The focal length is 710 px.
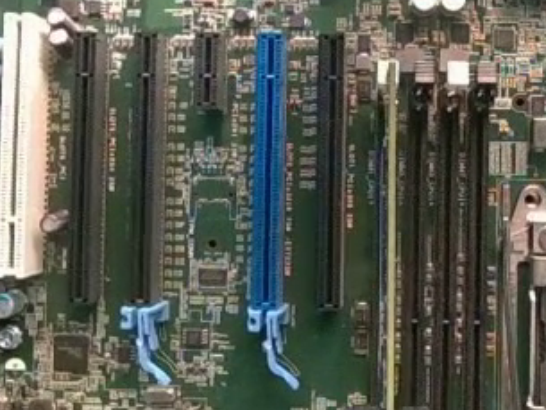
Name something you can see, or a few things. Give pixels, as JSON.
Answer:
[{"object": "ram", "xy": [389, 258]}]

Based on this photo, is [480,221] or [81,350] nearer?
[480,221]

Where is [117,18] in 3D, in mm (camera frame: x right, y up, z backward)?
(-53, 64, -247)

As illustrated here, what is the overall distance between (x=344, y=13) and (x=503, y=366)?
13.0 centimetres

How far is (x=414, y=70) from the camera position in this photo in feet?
0.749

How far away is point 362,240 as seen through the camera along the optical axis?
0.238m

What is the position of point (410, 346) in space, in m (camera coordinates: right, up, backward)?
(0.046, -0.047, -0.235)

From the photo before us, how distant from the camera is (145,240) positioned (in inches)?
9.38

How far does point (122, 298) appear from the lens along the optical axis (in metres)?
0.250

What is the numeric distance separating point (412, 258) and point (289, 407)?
65 millimetres

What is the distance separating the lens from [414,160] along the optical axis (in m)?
0.233

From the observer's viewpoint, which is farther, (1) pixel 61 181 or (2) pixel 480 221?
(1) pixel 61 181

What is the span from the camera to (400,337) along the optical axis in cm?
23.2

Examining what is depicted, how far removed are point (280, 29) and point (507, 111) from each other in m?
0.082

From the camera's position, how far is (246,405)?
245mm

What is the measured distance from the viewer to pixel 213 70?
232 mm

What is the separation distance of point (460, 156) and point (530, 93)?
32 millimetres
